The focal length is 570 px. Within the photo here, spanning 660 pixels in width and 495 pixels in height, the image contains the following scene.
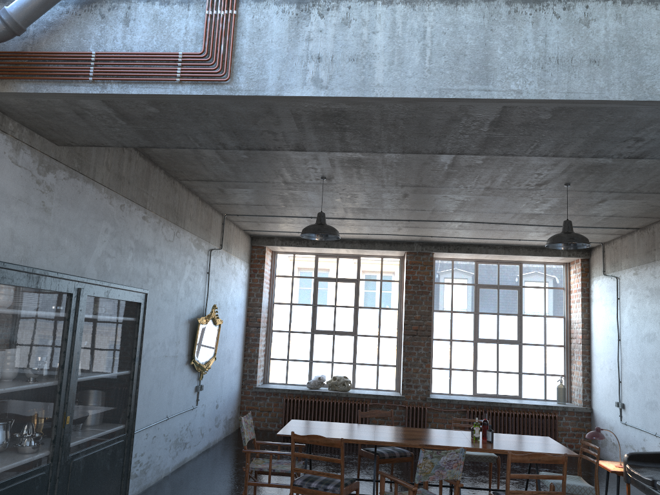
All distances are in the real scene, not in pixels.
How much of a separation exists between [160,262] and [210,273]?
6.87 ft

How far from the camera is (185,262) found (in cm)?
802

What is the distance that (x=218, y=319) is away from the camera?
9.34 metres

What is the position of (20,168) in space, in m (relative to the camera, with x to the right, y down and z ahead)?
(-2.34, -0.60, 4.34)

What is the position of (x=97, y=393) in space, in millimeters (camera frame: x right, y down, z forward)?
(-1829, 1150, 4491)

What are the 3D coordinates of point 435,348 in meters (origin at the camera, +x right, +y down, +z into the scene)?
(2.24, 2.13, 12.12)

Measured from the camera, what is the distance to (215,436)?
982 centimetres

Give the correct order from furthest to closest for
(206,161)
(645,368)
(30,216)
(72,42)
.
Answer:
(645,368) → (206,161) → (30,216) → (72,42)

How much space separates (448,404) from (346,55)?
29.6 feet

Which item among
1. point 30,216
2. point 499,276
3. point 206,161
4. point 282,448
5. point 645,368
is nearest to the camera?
point 30,216

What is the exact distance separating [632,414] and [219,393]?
22.4 ft

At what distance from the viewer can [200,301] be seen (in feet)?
28.8

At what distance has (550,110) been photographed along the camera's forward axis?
3.55 m

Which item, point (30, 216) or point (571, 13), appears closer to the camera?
point (571, 13)

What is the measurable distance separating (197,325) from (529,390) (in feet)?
23.6

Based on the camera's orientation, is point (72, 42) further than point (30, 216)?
No

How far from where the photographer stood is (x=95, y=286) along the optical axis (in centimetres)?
435

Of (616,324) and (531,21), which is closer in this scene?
(531,21)

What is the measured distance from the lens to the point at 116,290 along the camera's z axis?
15.4 ft

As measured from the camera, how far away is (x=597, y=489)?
5.93 meters

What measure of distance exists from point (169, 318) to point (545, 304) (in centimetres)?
804

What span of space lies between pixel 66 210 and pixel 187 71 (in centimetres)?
211

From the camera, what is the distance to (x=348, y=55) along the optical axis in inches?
140
